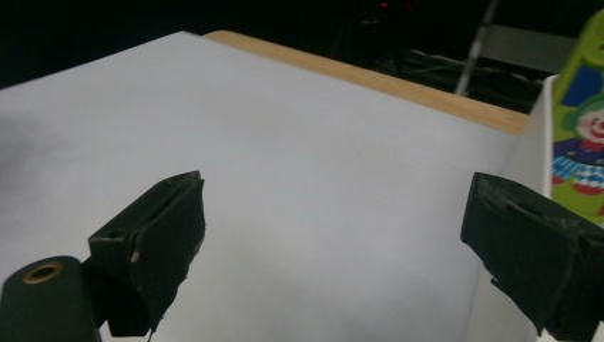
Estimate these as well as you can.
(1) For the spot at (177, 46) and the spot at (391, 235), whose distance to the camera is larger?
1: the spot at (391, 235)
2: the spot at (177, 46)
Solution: 2
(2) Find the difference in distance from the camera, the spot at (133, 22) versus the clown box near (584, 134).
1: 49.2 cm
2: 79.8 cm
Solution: 2
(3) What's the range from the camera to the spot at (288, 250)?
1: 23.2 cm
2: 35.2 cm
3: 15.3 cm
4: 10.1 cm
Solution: 1
